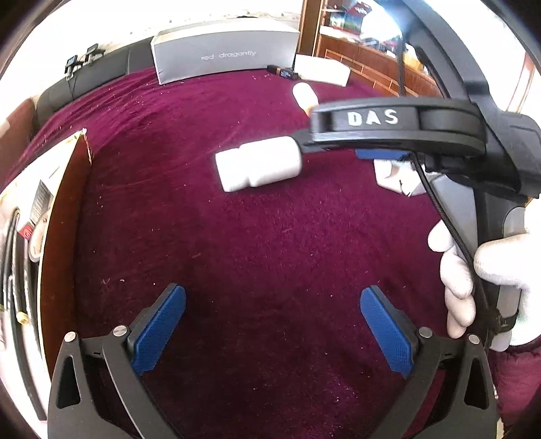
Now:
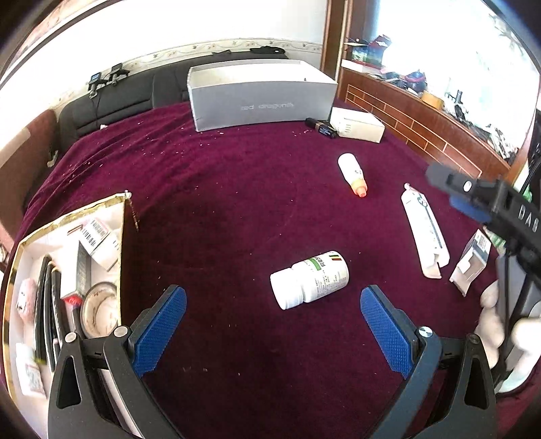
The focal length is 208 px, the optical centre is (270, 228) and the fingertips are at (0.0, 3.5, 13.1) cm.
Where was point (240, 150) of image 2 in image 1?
[197, 92]
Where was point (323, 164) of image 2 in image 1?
[279, 97]
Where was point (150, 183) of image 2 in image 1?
[110, 128]
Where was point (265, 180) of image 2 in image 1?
[215, 110]
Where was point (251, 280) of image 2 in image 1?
[182, 186]
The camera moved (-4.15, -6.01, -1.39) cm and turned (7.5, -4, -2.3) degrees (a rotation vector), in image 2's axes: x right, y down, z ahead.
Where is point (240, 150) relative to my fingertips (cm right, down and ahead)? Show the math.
In image 1: (197, 92)
Lens distortion: too large to triangulate
Estimated depth: about 30.9 cm
Right of the camera: about -4.7 cm
Down from the camera: about -12.4 cm
From the fingertips = (right, down, depth) - fingertips = (-4.7, -12.4, 30.9) - (0.0, 3.5, 13.1) = (-4.7, -15.9, 17.8) cm
Between the fingers? no
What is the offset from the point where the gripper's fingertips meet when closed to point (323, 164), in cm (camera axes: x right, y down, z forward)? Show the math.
In image 1: (279, 97)
Lens distortion: too large to triangulate
Estimated depth: about 29.7 cm
Right of the camera: about 8.0 cm
Down from the camera: about -9.8 cm
From the fingertips = (right, down, depth) - fingertips = (8.0, -9.8, 29.7) - (0.0, 3.5, 13.1) = (8.0, -13.3, 16.6) cm
Between the fingers? no
